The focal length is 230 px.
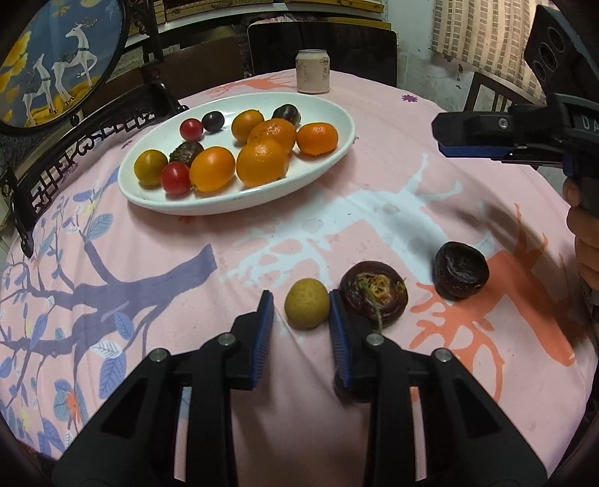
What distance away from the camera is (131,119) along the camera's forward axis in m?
0.303

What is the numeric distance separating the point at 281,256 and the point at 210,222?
6.5cm

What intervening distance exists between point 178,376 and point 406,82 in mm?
1778

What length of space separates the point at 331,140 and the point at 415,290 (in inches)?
5.63

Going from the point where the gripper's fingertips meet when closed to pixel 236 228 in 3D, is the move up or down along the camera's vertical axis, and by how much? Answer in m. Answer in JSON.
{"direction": "up", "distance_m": 0.042}

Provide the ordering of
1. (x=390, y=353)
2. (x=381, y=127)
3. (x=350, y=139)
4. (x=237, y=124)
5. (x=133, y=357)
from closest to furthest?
1. (x=390, y=353)
2. (x=133, y=357)
3. (x=350, y=139)
4. (x=237, y=124)
5. (x=381, y=127)

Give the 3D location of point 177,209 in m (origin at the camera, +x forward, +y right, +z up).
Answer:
(0.136, -0.080, 0.019)

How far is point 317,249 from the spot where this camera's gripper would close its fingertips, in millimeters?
38

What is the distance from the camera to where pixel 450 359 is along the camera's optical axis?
5.9 cm

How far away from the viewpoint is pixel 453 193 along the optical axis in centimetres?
18.6

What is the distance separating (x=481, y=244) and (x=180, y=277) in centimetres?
23.3

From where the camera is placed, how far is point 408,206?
177 millimetres

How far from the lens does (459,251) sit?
12.5 cm

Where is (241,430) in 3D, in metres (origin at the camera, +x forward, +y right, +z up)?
(0.082, -0.029, -0.097)

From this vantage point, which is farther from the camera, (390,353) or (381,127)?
(381,127)

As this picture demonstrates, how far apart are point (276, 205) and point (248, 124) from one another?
103mm

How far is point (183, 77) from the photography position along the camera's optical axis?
0.767 meters

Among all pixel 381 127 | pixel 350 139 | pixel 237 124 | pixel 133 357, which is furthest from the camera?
pixel 381 127

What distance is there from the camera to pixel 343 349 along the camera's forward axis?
0.251 feet

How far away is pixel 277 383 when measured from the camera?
100 millimetres

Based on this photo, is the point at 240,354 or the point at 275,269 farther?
the point at 275,269

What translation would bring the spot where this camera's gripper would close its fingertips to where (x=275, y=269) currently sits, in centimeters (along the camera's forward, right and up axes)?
(1.4, -1.5, 1.5)

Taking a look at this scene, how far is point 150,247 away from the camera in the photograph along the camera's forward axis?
0.156 m

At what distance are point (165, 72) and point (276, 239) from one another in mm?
1098

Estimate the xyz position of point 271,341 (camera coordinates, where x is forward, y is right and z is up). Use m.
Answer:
(0.114, -0.015, -0.056)

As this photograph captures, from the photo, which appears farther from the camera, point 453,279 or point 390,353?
point 453,279

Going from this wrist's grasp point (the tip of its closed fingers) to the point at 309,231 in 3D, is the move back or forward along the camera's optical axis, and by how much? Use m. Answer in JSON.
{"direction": "forward", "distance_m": 0.033}
